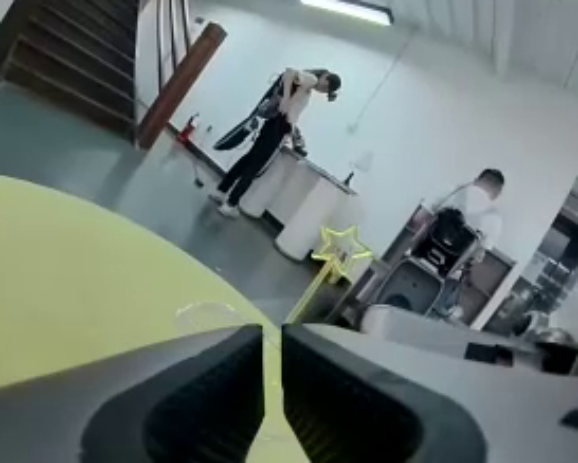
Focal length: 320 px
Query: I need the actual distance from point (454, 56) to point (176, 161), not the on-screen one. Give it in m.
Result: 2.81
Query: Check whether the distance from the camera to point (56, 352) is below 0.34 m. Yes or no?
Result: yes
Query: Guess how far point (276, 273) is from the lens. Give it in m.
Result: 2.09
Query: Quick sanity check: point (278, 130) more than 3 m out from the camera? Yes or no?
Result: no
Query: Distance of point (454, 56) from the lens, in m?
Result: 2.49
